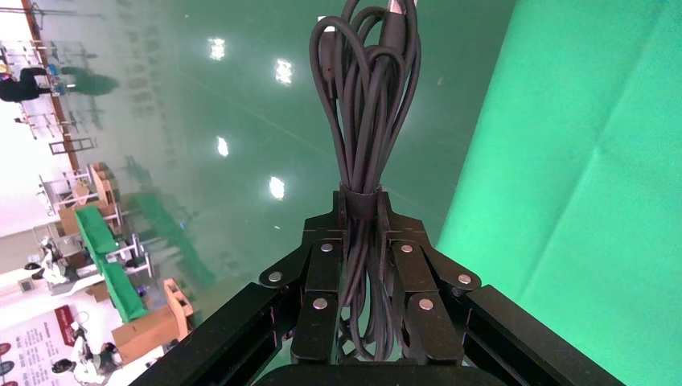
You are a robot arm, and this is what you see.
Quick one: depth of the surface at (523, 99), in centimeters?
35.6 cm

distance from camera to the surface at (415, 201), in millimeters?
493 mm

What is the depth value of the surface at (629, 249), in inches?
13.1 in

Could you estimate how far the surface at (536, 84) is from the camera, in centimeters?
34.4 cm

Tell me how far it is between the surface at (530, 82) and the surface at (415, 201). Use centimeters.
20.8 cm

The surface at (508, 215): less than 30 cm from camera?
No

